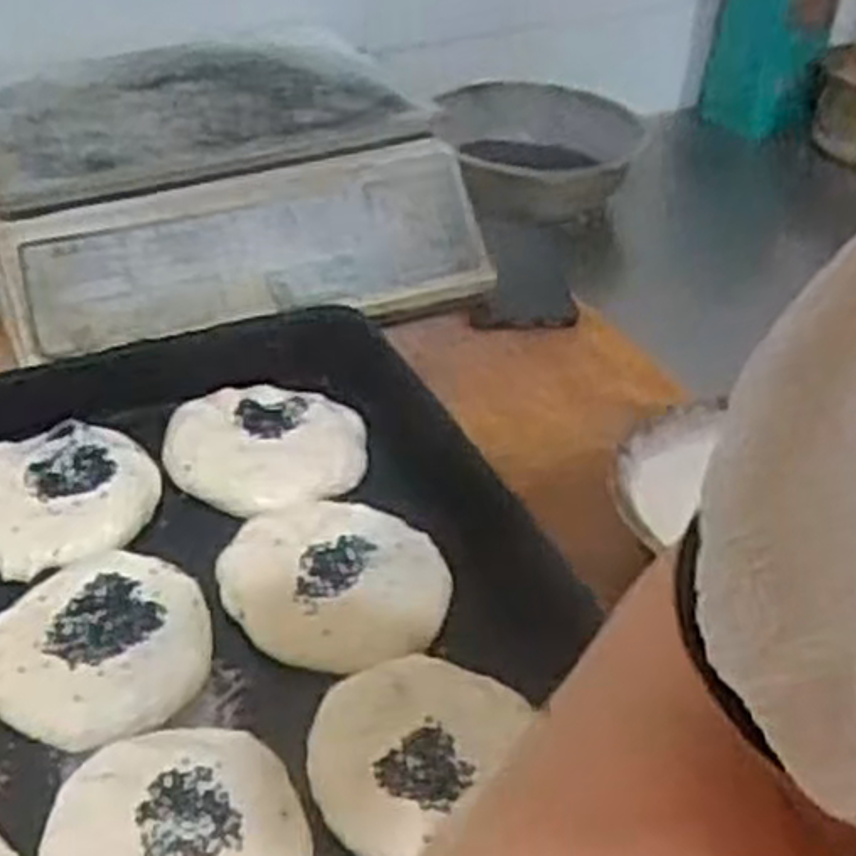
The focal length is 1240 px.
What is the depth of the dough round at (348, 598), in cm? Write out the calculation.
Opposite edges: (217, 587), (453, 587)
Physical span ≈ 11.6 cm
Apparent span = 453 − 217 = 236 px
Distance from the camera = focal length × physical span ÷ apparent span = 1240 × 11.6 ÷ 236 = 60.9 cm
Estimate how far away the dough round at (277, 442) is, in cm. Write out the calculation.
Opposite edges: (161, 460), (367, 439)
Physical span ≈ 11.5 cm
Apparent span = √((367 − 161)² + (460 − 439)²) = 207 px
Distance from the camera = focal length × physical span ÷ apparent span = 1240 × 11.5 ÷ 207 = 68.9 cm
